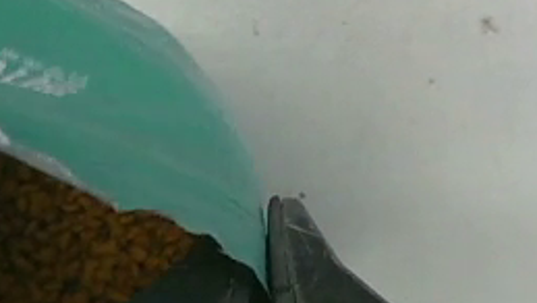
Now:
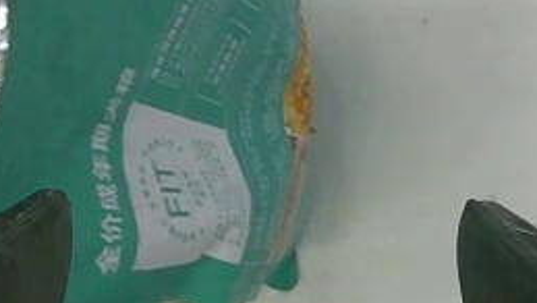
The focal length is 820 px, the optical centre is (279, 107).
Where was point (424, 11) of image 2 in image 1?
[430, 70]
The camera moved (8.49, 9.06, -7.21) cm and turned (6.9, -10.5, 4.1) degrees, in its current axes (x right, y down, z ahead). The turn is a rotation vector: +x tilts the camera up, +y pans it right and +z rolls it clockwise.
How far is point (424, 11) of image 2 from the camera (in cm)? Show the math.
In image 1: (430, 70)
Lens distortion: small
Corrected for the turn = (430, 70) rotated by (-6.9, 10.5, -4.1) degrees = (593, 153)
Disparity in x = 593 - 424 = 169 px
Pixels from centre = 593 - 279 = 314 px
Depth = (focal length × move right - pixels from centre × move ahead) / disparity = (820 × 8.49 - 314 × (-7.21)) / 169 = (6961.8 - (-2263.94)) / 169 = 9225.74 / 169 = 54.6 cm
